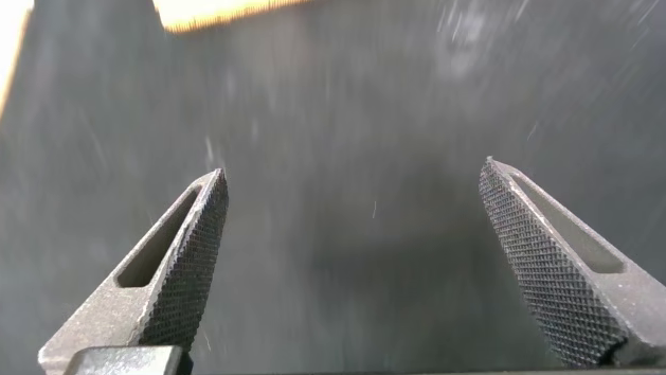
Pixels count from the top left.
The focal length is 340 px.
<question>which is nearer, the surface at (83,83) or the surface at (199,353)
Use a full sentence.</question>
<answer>In this photo, of the surface at (83,83) and the surface at (199,353), the one closer to the camera is the surface at (199,353).</answer>
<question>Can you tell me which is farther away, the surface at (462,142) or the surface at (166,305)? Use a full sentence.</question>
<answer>Out of the surface at (462,142) and the surface at (166,305), the one further from the camera is the surface at (462,142).</answer>
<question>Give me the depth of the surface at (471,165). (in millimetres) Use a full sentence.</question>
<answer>The estimated depth of the surface at (471,165) from the camera is 251 millimetres.</answer>
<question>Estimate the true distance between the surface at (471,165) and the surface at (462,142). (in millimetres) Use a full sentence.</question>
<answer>Between the surface at (471,165) and the surface at (462,142), the distance is 21 millimetres.</answer>
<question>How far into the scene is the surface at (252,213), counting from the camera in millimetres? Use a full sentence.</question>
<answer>The distance from the camera to the surface at (252,213) is 250 millimetres.</answer>
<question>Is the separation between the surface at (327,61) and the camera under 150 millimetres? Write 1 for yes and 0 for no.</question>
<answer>0</answer>
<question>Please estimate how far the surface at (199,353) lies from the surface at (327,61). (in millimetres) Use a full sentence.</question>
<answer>The Euclidean distance from the surface at (199,353) to the surface at (327,61) measures 253 millimetres.</answer>
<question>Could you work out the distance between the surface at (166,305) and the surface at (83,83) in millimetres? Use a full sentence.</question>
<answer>The real-world distance between the surface at (166,305) and the surface at (83,83) is approximately 357 millimetres.</answer>
